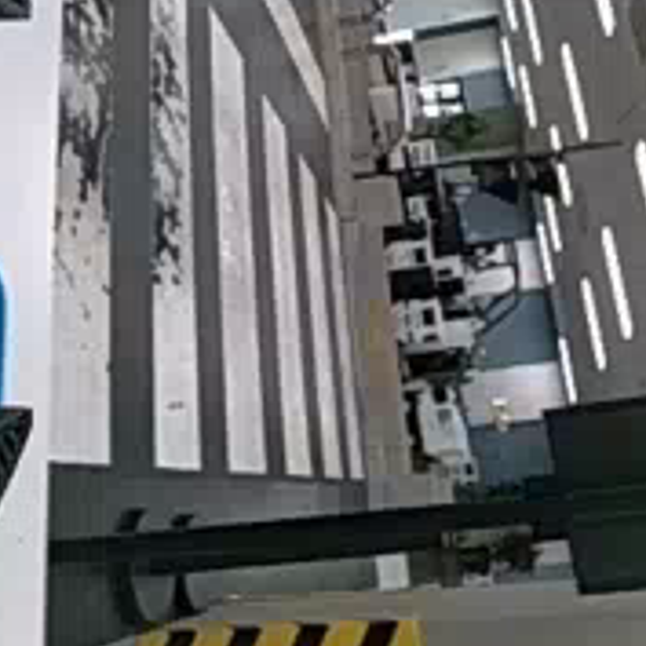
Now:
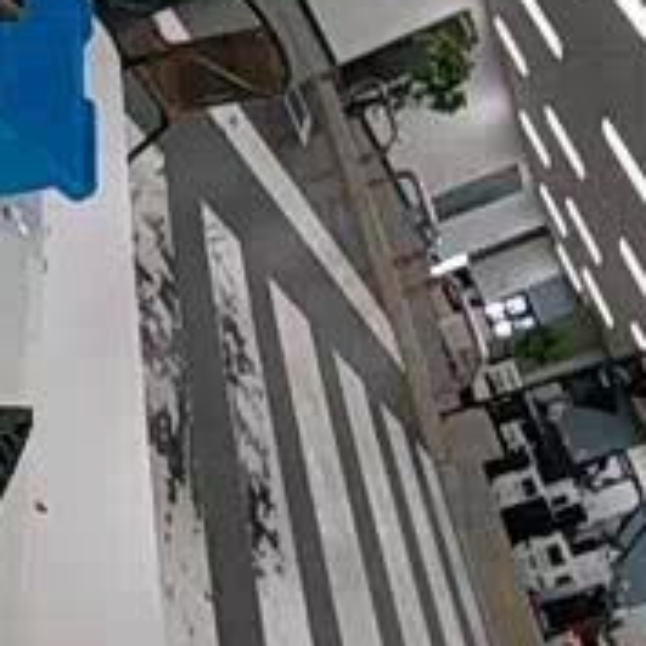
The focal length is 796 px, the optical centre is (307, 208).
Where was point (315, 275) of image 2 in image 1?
[258, 16]
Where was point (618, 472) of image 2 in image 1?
[502, 258]
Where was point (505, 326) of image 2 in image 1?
[434, 108]
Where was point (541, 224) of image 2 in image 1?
[493, 14]
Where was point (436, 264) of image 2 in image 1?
[380, 33]
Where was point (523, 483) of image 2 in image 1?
[416, 252]
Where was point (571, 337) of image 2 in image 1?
[493, 130]
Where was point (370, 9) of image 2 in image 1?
out of view
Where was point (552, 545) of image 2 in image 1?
[428, 308]
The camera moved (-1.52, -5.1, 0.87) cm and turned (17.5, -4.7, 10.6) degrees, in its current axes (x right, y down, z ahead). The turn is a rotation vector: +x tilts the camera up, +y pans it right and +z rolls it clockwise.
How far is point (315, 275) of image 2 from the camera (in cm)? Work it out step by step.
In image 1: (258, 16)
Lens distortion: small
With the camera's turn undone = (258, 16) rotated by (-17.5, 4.7, -10.6) degrees = (313, 268)
Shift in y = 268 - 275 = -7 px, too small to triangulate
Depth by eye ~ 520.9 cm
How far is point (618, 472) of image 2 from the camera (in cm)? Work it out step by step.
In image 1: (502, 258)
Lens distortion: small
With the camera's turn undone = (502, 258) rotated by (-17.5, 4.7, -10.6) degrees = (618, 470)
Shift in y = 470 - 472 = -2 px, too small to triangulate
Depth by eye ~ 947.6 cm
